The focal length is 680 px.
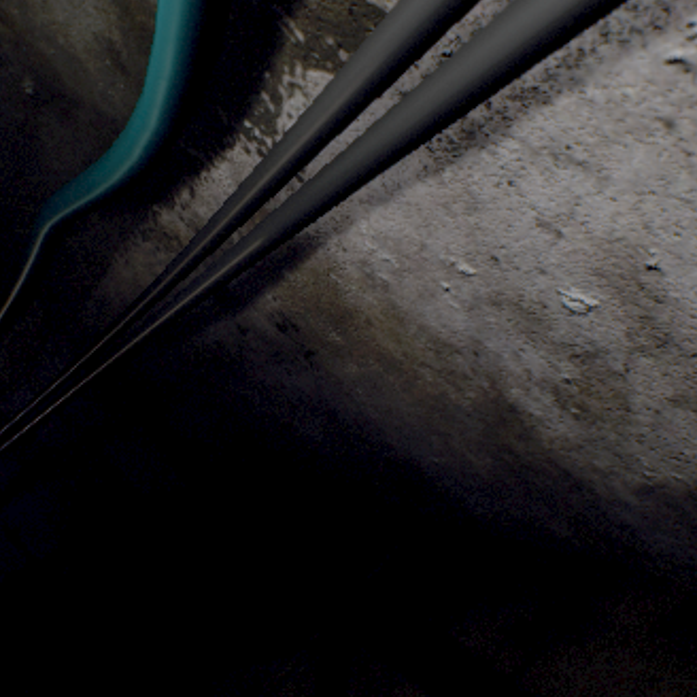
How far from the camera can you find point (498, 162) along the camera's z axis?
1.04m

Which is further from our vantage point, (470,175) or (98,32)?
(98,32)

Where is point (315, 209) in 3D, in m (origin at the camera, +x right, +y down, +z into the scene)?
(-0.07, -0.27, 1.26)

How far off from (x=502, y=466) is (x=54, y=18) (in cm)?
159

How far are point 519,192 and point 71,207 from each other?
5.24 ft

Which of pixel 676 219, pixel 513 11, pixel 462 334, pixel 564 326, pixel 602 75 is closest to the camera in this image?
pixel 513 11

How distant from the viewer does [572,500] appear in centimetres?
162

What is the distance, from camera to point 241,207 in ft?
4.81

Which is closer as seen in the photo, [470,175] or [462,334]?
[470,175]

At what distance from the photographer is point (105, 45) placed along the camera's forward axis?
5.07 ft

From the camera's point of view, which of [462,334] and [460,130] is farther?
[462,334]

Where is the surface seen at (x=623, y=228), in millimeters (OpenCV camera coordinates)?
(358, -168, 978)

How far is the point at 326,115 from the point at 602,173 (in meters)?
0.39

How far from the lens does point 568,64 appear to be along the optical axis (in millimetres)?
834

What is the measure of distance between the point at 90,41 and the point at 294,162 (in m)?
0.80

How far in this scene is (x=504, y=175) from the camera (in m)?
1.05

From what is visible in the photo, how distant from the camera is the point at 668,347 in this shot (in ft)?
3.60

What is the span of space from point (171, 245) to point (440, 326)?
3.66 feet

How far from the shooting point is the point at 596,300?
1125mm

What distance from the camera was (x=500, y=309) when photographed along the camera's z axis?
1.30 metres

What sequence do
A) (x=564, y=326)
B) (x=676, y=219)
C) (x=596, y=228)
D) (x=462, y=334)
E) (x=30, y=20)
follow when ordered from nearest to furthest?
(x=676, y=219)
(x=596, y=228)
(x=564, y=326)
(x=462, y=334)
(x=30, y=20)

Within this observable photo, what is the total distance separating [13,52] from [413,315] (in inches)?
59.3

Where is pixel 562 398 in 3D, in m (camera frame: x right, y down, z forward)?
(0.38, 0.08, 1.37)
